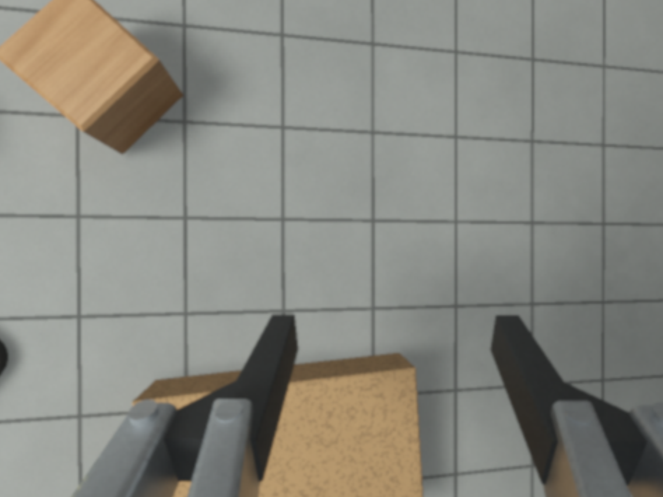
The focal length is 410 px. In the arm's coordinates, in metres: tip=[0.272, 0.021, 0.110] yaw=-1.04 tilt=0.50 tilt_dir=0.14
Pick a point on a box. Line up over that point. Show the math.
Box: pixel (322, 457)
Where the gripper would land: (347, 296)
Offset right in the image ≈ -0.014 m
Offset up in the image ≈ -0.060 m
Image right, in the arm's axes = (cos(yaw), sin(yaw)) = (cos(-1.04), sin(-1.04)) = (0.506, -0.862)
Image up, in the arm's axes = (-sin(yaw), cos(yaw)) = (0.862, 0.506)
Move = offset right × image right + offset up × image up = -0.014 × (0.506, -0.862) + (-0.060) × (0.862, 0.506) = (-0.059, -0.018) m
Target = tip + move = (0.272, 0.021) + (-0.059, -0.018) = (0.213, 0.003) m
Distance to move = √((-0.059)² + (-0.018)²) = 0.062 m
Lined up to begin with (within 0.02 m)? 0.062 ≥ 0.02, so no
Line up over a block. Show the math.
Block: pixel (91, 69)
Where the gripper would land: (347, 296)
Offset right in the image ≈ -0.092 m
Offset up in the image ≈ 0.082 m
Image right, in the arm's axes = (cos(yaw), sin(yaw)) = (cos(-1.04), sin(-1.04)) = (0.506, -0.862)
Image up, in the arm's axes = (-sin(yaw), cos(yaw)) = (0.862, 0.506)
Move = offset right × image right + offset up × image up = -0.092 × (0.506, -0.862) + 0.082 × (0.862, 0.506) = (0.024, 0.121) m
Target = tip + move = (0.272, 0.021) + (0.024, 0.121) = (0.296, 0.142) m
Distance to move = √(0.024² + 0.121²) = 0.123 m
Lined up to begin with (within 0.02 m)? 0.123 ≥ 0.02, so no
